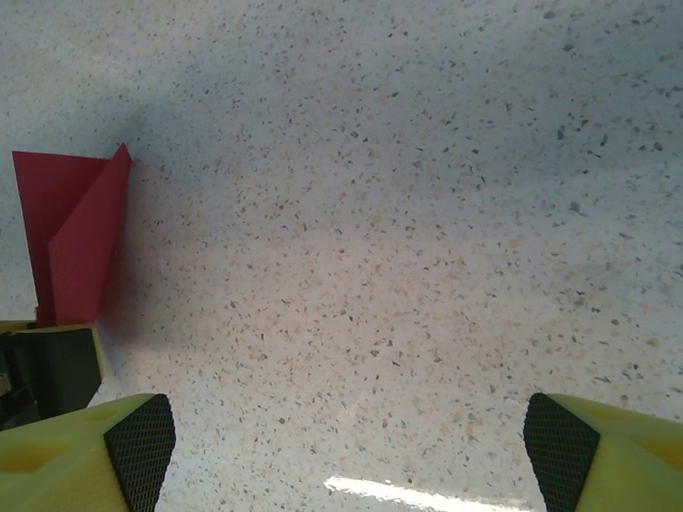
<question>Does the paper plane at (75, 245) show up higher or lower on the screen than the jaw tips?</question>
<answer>higher</answer>
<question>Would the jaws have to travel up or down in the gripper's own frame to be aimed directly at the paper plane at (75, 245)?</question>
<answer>down</answer>
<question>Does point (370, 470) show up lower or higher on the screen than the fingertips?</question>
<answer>lower</answer>
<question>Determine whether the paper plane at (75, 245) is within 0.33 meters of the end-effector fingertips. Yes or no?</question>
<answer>yes</answer>
